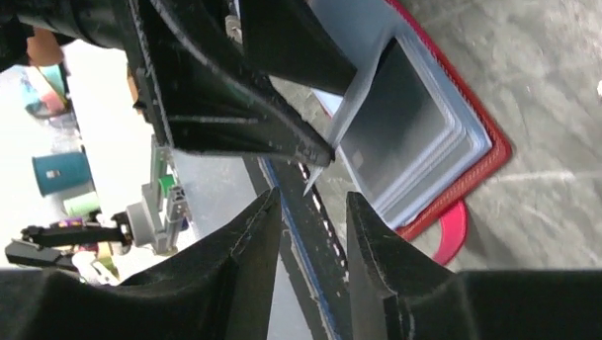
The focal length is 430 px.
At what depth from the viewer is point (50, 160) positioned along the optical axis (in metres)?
2.586

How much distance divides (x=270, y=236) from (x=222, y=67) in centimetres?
8.7

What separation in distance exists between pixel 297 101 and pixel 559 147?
213 millimetres

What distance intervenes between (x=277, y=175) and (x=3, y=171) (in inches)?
109.81

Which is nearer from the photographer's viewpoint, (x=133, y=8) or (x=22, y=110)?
(x=133, y=8)

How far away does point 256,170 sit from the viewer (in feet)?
1.459

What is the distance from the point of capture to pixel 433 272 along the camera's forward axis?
77mm

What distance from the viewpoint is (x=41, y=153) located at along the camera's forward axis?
8.914 feet

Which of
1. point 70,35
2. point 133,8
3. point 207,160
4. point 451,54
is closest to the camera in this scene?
point 133,8

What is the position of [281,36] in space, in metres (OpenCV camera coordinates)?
(-0.010, -0.073, 0.231)

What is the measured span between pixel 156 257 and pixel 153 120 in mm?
1059

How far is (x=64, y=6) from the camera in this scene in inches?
8.21

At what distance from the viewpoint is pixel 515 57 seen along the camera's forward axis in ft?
0.535

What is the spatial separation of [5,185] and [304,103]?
9.325ft

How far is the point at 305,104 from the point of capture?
1.075 ft

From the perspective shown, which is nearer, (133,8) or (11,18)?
(133,8)

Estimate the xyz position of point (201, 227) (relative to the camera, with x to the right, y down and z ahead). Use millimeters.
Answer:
(-174, 101, 775)

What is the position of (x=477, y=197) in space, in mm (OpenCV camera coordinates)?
(84, 13, 199)

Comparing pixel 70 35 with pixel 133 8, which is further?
pixel 70 35

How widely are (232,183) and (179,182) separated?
36.9 cm

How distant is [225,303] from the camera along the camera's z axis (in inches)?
2.94

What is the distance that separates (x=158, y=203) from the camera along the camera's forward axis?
1.047 meters

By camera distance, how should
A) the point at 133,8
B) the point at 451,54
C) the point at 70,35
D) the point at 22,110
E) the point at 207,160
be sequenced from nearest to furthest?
the point at 133,8 → the point at 451,54 → the point at 70,35 → the point at 207,160 → the point at 22,110
